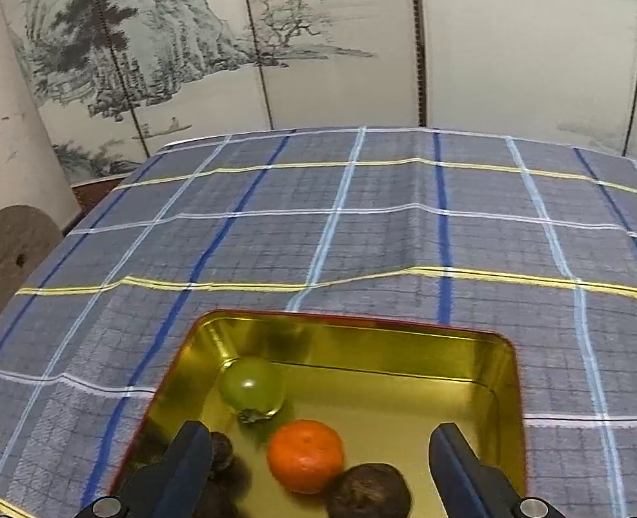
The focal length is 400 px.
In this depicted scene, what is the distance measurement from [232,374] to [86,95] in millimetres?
1434

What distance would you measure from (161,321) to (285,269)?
109 millimetres

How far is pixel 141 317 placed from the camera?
0.298m

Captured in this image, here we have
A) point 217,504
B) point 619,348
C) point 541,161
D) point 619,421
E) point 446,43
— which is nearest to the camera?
point 217,504

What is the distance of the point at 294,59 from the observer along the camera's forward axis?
0.955 m

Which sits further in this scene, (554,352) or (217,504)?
(554,352)

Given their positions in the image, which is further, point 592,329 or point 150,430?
point 592,329

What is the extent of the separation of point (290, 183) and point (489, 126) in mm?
589

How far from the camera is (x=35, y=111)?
1.296 m

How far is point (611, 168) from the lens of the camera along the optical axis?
428 mm

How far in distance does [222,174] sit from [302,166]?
0.339 ft

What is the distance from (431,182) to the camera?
1.342 feet

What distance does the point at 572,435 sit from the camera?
0.178 metres

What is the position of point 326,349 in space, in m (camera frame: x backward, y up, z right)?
(-0.224, -0.052, 0.004)

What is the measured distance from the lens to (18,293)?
1.199ft

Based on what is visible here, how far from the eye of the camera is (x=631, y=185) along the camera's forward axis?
39.4cm

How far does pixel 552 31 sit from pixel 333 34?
1.616ft

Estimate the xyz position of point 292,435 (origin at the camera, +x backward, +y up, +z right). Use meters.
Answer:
(-0.175, -0.083, -0.013)

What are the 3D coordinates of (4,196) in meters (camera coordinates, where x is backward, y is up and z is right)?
(-1.212, 0.309, -1.239)

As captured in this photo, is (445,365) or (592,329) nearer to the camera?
(445,365)

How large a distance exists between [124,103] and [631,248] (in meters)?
1.422

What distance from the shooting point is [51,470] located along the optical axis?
19.3cm

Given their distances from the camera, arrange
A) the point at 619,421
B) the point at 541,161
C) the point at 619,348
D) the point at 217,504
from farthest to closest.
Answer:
the point at 541,161
the point at 619,348
the point at 619,421
the point at 217,504
